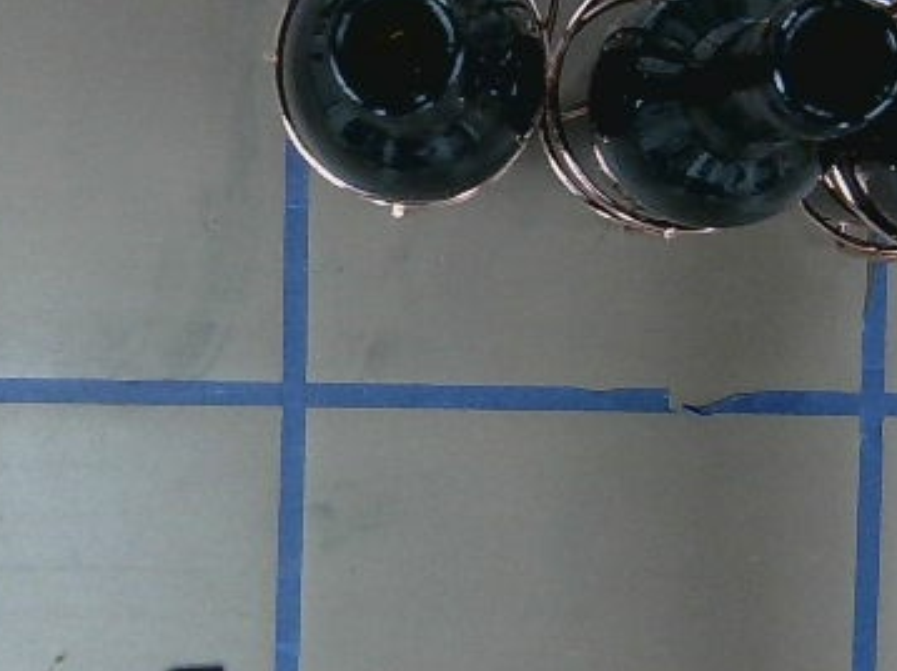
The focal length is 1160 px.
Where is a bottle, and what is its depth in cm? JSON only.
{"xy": [437, 11], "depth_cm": 22.5}
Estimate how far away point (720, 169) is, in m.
0.31
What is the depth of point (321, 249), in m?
0.47
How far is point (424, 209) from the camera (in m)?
0.47
